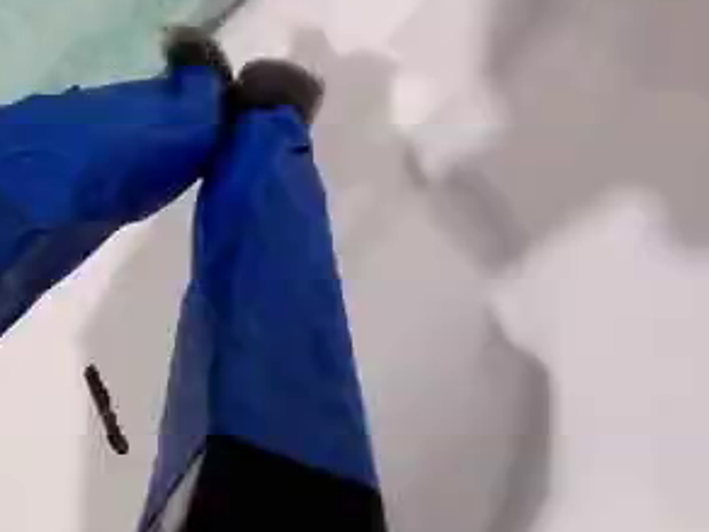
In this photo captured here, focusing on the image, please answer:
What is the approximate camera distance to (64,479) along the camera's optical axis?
0.246 m

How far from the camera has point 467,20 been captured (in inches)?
8.59

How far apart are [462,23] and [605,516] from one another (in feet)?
0.297

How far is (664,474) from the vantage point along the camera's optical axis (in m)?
0.213

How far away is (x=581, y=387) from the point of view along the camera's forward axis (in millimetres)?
216

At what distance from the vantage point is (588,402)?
216 mm

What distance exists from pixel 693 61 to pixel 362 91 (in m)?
0.057

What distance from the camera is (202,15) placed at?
0.749ft

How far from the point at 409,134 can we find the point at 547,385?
51mm

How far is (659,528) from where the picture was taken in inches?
8.40

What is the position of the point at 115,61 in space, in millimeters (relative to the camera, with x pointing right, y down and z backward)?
(-48, -41, -234)

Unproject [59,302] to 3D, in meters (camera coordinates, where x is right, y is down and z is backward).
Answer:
(-0.062, 0.008, -0.245)

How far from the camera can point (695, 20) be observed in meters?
0.208

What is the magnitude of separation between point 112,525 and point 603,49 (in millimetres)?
134

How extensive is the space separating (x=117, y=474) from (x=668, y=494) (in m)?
0.105

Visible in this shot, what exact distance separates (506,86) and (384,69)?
0.023 meters

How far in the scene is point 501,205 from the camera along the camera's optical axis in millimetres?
218

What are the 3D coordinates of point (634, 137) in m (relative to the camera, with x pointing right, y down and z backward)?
(0.048, -0.022, -0.211)
